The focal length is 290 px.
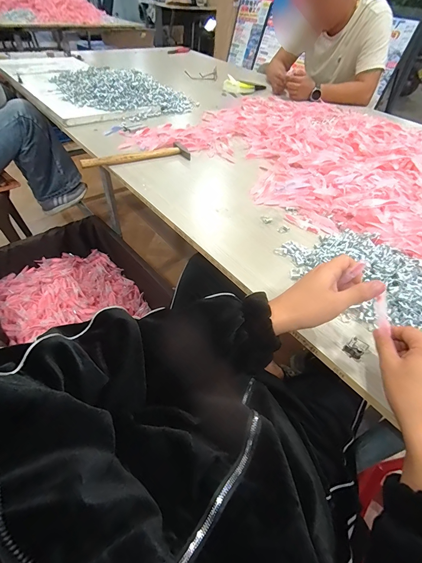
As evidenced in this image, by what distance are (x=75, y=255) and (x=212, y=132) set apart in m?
0.701

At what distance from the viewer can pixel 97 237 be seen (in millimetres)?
1150

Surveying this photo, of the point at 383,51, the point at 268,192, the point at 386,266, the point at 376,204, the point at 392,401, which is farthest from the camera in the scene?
the point at 383,51

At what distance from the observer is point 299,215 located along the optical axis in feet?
2.037

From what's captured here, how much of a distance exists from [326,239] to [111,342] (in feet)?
1.388

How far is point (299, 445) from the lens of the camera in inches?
14.30

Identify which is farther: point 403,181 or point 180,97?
point 180,97

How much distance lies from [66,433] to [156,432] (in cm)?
10.3

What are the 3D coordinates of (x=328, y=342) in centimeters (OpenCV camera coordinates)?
(16.4, 8.5, 40.7)

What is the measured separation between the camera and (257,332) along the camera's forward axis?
33.5 cm

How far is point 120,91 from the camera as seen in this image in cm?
94.9

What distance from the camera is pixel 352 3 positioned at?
3.922ft

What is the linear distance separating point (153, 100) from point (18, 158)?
1.926ft

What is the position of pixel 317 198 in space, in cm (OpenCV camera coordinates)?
(23.0, -18.0, 63.3)

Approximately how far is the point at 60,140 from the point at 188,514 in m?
1.318

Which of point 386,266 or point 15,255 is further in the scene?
point 15,255

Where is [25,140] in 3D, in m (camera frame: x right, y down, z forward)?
(-0.688, -0.524, 1.085)

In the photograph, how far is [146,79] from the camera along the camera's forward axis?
1.023 meters

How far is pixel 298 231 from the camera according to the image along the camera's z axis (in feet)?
1.913

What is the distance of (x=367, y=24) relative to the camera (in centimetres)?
119.6

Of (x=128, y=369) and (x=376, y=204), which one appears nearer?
(x=128, y=369)

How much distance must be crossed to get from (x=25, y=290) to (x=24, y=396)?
3.026 ft

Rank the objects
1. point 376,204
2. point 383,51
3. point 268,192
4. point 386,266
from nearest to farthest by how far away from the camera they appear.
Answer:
1. point 386,266
2. point 376,204
3. point 268,192
4. point 383,51
